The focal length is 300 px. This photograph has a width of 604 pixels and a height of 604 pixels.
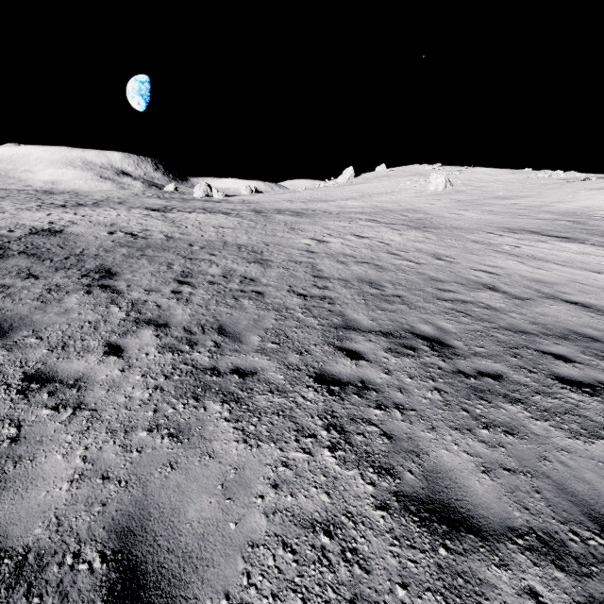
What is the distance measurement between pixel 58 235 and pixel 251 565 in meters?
18.0

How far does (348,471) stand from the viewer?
3125 millimetres

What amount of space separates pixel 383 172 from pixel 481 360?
64443 millimetres

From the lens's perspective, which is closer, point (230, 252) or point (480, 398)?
point (480, 398)

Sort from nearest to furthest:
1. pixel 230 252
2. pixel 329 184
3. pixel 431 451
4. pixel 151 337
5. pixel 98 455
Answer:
pixel 98 455 < pixel 431 451 < pixel 151 337 < pixel 230 252 < pixel 329 184

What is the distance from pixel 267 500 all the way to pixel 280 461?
454 mm

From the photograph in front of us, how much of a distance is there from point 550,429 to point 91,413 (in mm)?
5804

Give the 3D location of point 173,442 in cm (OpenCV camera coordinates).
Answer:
(-142, 155, 334)

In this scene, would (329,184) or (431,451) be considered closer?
(431,451)

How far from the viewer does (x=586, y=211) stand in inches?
1043

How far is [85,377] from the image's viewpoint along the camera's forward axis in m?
4.32

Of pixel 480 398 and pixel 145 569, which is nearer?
pixel 145 569

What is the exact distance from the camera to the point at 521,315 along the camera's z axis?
315 inches

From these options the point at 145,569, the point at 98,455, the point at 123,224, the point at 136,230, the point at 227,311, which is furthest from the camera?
the point at 123,224

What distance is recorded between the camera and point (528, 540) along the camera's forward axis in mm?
2586

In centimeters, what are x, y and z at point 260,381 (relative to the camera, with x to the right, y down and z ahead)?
(-61, 119, 451)

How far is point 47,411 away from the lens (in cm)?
364

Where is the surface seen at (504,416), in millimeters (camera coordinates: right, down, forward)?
(2760, 1563, 4117)

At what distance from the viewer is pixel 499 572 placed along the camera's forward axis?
2.34m

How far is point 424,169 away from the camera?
5681 cm

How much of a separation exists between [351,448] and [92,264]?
1065 cm

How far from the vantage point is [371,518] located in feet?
8.77

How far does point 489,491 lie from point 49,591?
12.2ft
